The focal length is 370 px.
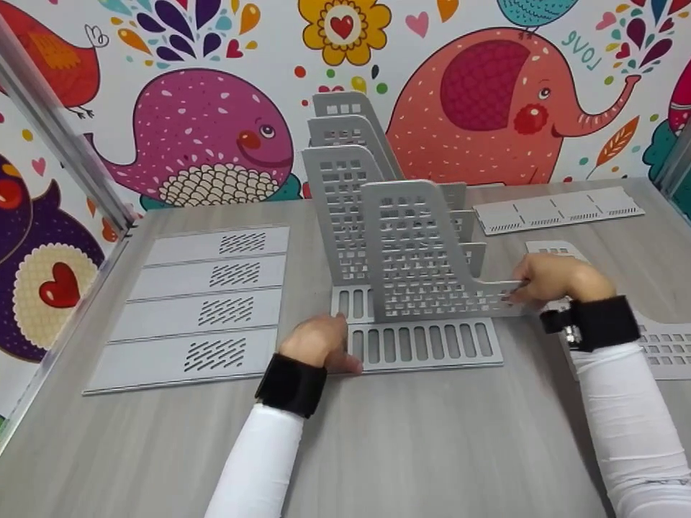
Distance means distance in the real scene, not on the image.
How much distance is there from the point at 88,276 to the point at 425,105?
742 millimetres

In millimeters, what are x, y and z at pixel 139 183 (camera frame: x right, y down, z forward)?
(-426, -159, 832)

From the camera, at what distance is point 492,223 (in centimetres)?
70.7

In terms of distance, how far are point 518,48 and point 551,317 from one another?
17.84 inches

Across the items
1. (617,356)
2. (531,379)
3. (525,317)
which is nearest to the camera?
(617,356)

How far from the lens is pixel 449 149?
744 mm

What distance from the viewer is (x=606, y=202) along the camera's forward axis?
2.336 ft

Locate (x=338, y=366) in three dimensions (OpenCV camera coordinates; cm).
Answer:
(-0.8, 14.5, 51.4)

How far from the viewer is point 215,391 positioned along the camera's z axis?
55.8 cm

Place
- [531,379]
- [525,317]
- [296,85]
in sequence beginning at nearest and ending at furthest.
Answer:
[531,379], [525,317], [296,85]

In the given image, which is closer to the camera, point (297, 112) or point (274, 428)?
point (274, 428)

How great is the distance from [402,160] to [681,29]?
514 mm

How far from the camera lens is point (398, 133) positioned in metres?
0.722

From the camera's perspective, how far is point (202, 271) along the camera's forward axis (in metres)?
0.718

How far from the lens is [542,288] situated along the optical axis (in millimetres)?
458

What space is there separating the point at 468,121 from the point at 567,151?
23.5 centimetres

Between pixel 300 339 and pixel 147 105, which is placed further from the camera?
pixel 147 105

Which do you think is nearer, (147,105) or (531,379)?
(531,379)

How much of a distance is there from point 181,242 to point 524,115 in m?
0.709

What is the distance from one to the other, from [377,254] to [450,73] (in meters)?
0.384

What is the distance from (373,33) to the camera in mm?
597

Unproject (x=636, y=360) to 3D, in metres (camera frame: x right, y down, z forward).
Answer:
(0.318, 0.111, 0.380)

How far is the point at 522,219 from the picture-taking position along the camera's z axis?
0.707m
